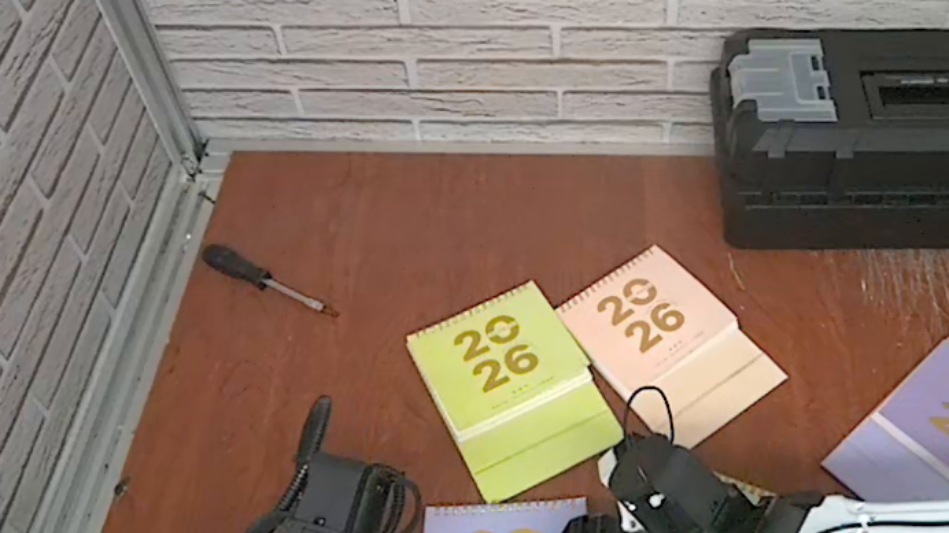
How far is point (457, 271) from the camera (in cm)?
111.6
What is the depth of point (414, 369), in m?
1.028
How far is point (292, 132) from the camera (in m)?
1.258
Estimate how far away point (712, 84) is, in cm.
115.4
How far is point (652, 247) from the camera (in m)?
1.133
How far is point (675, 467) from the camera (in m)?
0.690
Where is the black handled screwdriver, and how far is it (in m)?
(226, 262), 1.109 m
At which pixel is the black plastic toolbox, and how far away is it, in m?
(826, 137), 1.014 m
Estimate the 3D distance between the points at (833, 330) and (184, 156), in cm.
82.4
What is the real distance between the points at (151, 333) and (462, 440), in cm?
38.2
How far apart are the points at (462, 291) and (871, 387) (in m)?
0.451
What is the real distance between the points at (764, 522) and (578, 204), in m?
0.575
